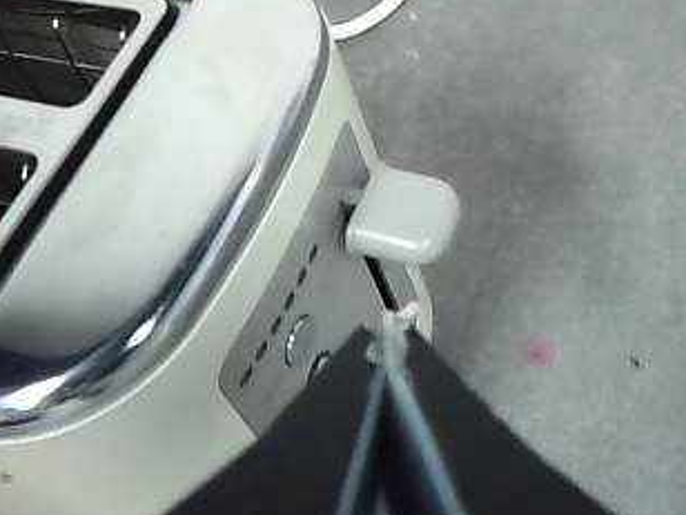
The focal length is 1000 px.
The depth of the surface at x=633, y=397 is 0.374 meters.
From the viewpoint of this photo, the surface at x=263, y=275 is 0.251 meters away.
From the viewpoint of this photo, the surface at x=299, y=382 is 0.283 meters away.
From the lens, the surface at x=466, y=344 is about 0.404 meters away.
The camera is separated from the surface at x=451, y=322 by 0.411 meters.
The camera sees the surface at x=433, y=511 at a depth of 0.095 meters.
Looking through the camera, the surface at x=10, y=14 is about 0.310 meters away.
